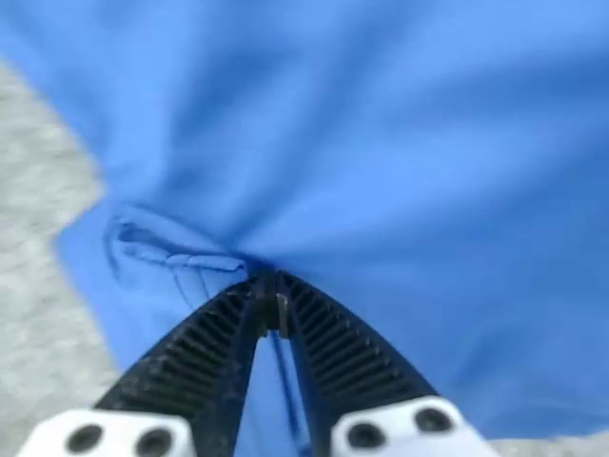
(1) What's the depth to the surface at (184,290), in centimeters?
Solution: 13.3 cm.
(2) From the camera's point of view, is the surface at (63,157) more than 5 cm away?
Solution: Yep.
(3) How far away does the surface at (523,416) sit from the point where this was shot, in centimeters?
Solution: 15.0 cm.
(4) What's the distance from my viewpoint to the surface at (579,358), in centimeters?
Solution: 13.7 cm.
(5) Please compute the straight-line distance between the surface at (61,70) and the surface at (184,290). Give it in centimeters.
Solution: 6.8 cm.
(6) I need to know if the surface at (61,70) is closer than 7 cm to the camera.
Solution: Nope.
